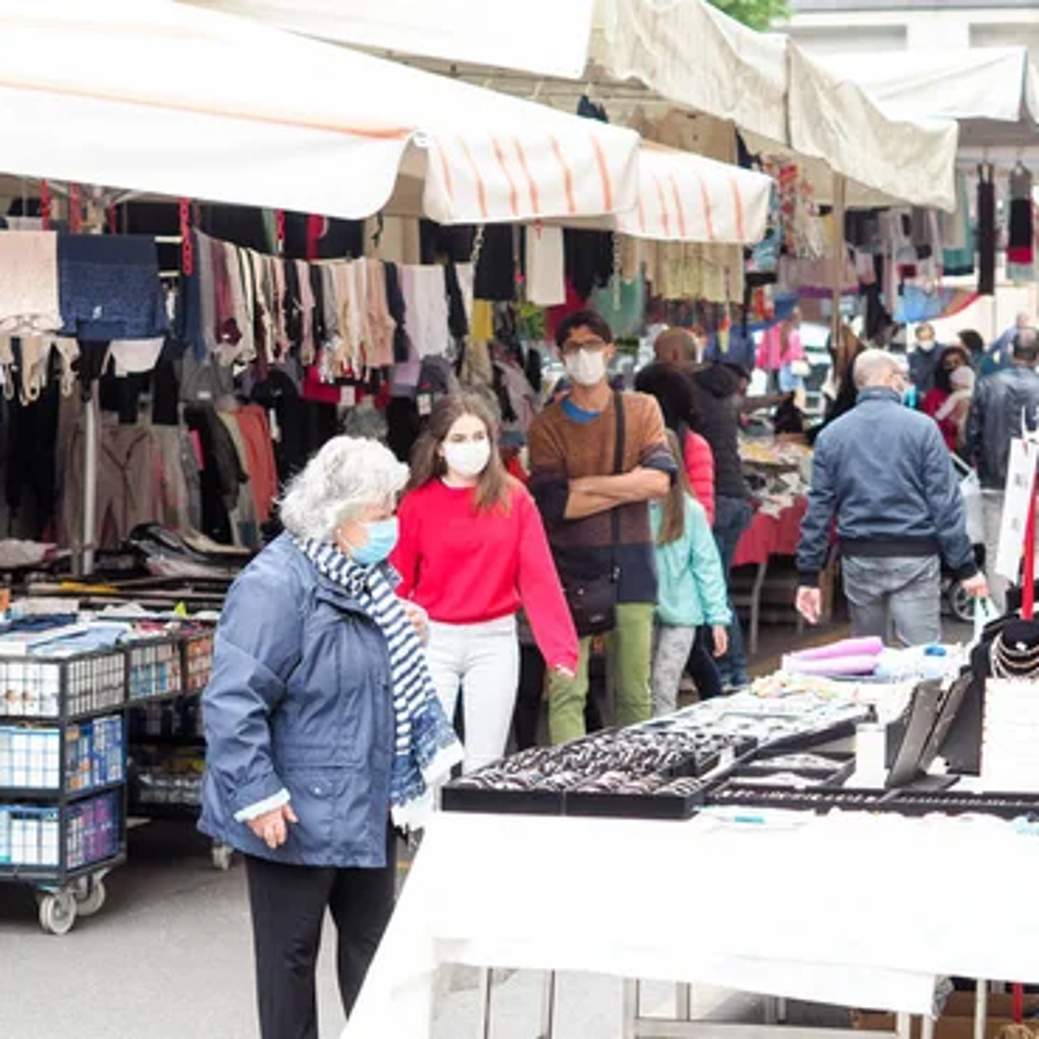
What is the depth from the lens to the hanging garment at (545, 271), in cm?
1402.3
